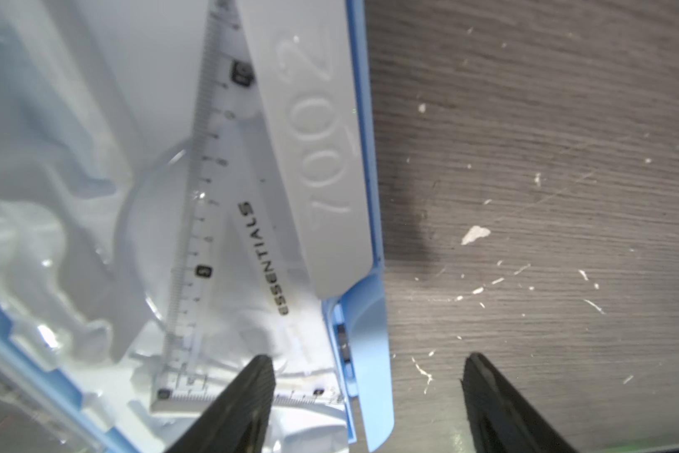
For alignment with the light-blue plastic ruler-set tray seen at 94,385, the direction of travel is left.
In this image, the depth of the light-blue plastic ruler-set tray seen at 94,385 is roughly 86 mm.
